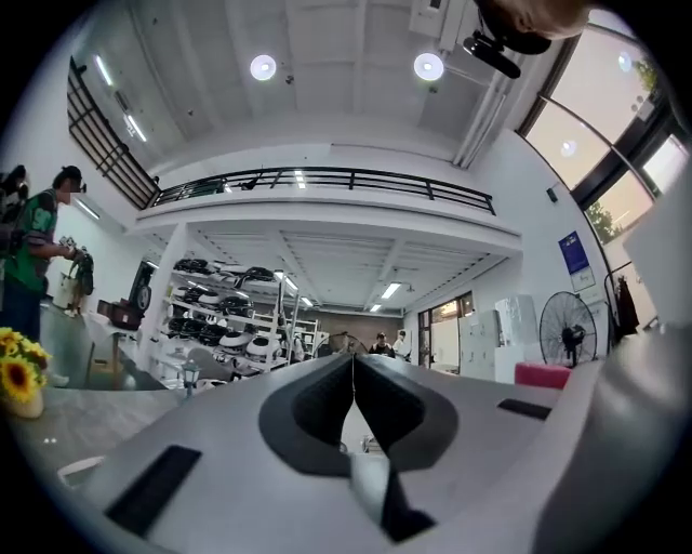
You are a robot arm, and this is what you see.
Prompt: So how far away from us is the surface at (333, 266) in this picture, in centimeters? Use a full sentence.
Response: Relative to the camera, the surface at (333, 266) sits at a depth of 355.6 cm.

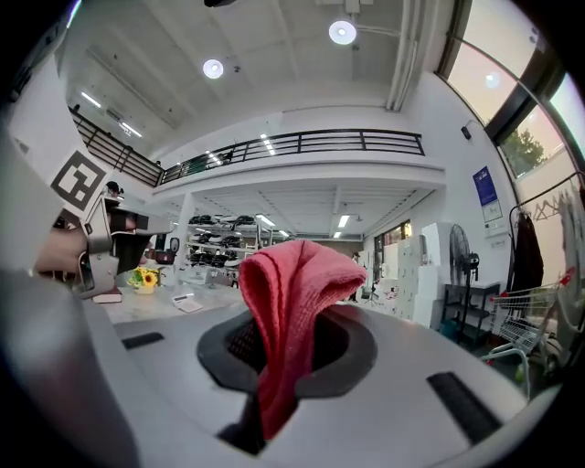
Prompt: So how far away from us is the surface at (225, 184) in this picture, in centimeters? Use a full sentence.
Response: Relative to the camera, the surface at (225, 184) sits at a depth of 265.0 cm.

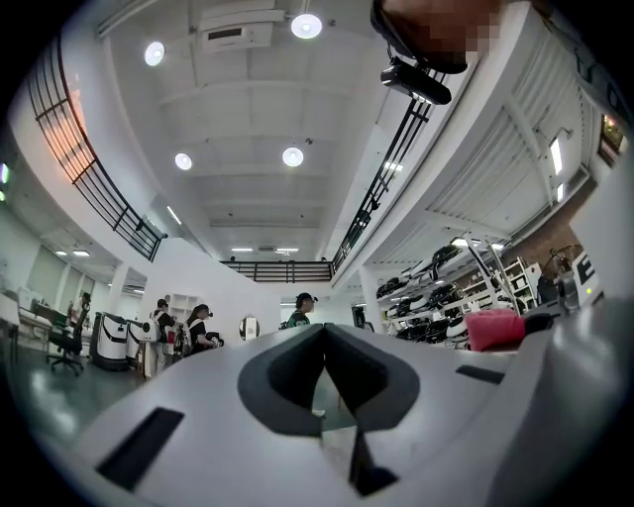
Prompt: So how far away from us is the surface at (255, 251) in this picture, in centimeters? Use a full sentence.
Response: Relative to the camera, the surface at (255, 251) sits at a depth of 661.3 cm.

